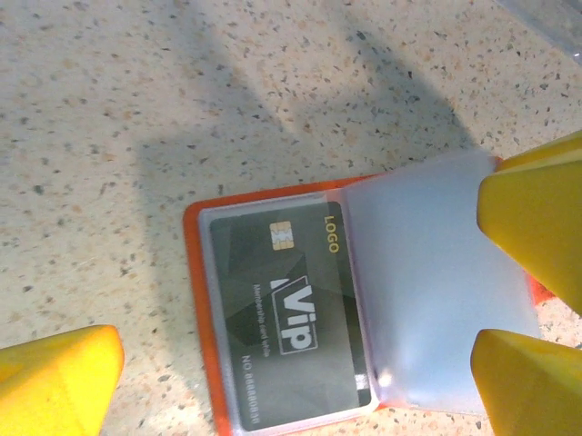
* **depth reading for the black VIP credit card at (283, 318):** 143 mm
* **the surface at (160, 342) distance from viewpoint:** 147 mm
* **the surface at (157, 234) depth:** 148 mm
